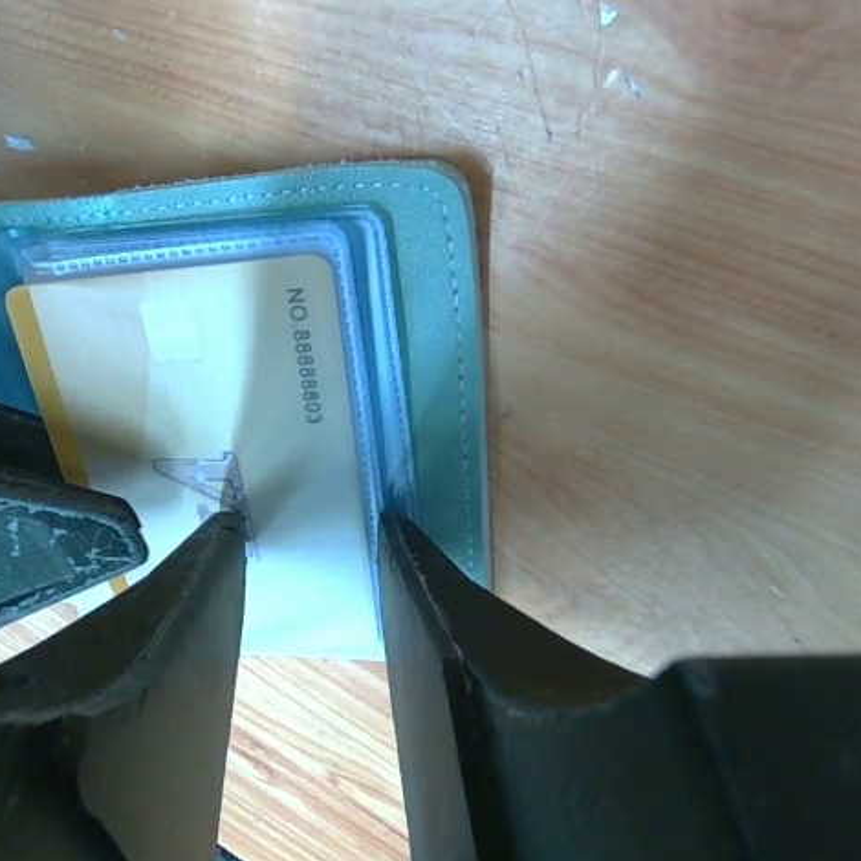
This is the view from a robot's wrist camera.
Prompt: If this photo were rotated 360 degrees, which side would the yellow card at (182, 358) be on, right or left?
Response: Left

Prompt: If a hook dragged the yellow card at (182, 358) horizontally until it lined up with the picture's centre, would it move left or right?
Response: Right

